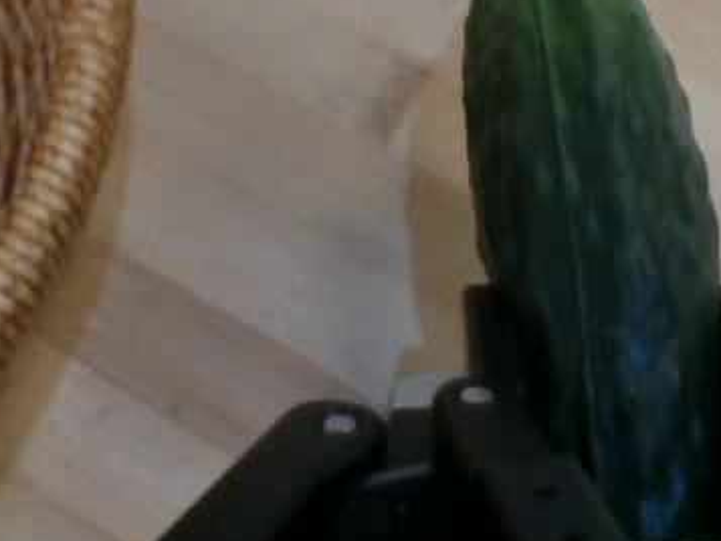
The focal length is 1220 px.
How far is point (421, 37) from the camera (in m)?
0.28
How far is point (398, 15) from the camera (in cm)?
28.0
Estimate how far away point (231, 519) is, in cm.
11.5
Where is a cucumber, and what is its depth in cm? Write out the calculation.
Location: (586, 170)
Edges: (479, 249), (715, 218)
Size in the image = √((715 - 479)² + (249 - 218)²) = 238 px
Physical size ≈ 3.3 cm
Depth = focal length × physical size / size in the image = 1220 × 3.3 / 238 = 16.9 cm
